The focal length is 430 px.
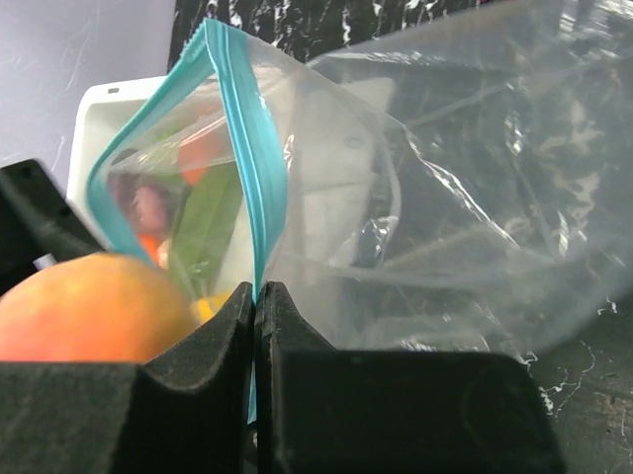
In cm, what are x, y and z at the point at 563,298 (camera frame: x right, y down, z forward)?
(17.3, 4.4, 31.4)

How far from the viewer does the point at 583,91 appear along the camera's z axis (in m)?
0.319

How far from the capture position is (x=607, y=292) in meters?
0.299

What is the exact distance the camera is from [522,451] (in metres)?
0.030

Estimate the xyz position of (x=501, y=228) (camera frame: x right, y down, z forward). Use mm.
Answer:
(143, -6, 344)

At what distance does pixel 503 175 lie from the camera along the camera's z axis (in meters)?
0.348

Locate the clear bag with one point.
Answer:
(504, 197)

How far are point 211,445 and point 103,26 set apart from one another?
757 millimetres

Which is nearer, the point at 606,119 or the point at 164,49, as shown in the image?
the point at 606,119

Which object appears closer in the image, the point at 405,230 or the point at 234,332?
the point at 234,332

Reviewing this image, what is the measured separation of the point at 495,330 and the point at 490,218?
87 millimetres

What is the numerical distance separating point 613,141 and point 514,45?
0.108 m

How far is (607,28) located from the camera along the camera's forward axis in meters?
0.312

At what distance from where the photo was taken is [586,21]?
32.1 cm

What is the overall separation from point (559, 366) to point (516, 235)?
9.8 cm

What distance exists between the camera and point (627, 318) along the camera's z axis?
0.291m

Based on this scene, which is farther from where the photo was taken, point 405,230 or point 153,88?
point 153,88

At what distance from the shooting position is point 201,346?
87 millimetres
